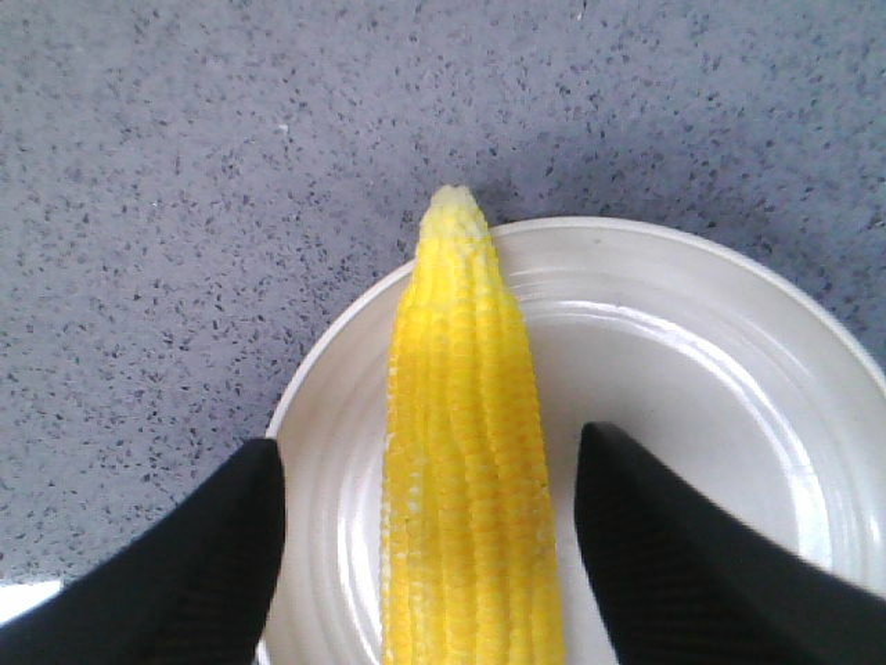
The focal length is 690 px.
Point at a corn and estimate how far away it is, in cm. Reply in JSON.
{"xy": [468, 553], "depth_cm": 17.0}
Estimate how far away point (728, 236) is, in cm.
22.4
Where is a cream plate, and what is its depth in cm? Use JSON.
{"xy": [669, 338], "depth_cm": 21.3}
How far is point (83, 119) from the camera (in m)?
0.268
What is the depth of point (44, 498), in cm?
25.0
